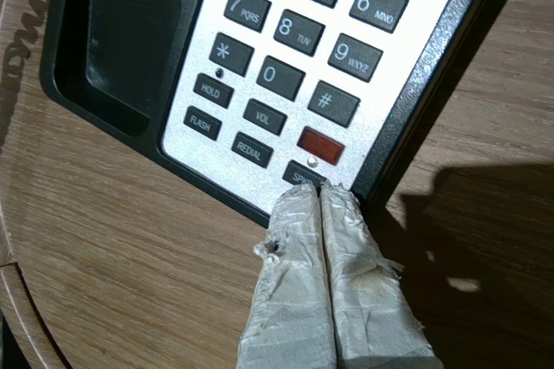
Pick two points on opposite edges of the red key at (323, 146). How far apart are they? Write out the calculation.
True span ≈ 1.4 cm
Endpoints: (301, 135), (340, 156)
Apparent span = √((340 - 301)² + (156 - 135)²) = 44 px
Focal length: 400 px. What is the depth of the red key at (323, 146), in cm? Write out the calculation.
Distance from the camera = focal length · true span / apparent span = 400 · 1.4 / 44 = 12.7 cm
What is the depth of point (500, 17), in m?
0.130
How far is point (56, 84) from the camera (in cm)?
16.3
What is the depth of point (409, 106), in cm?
11.6
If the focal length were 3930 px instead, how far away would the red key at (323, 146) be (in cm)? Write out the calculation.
Distance from the camera = focal length · true span / apparent span = 3930 · 1.4 / 44 = 125.0 cm
